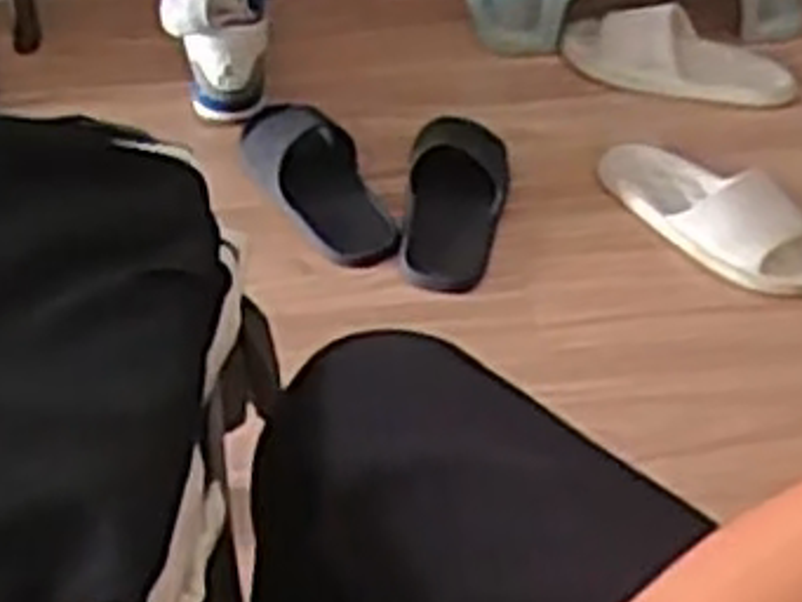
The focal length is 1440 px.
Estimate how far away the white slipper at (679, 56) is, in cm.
168.0
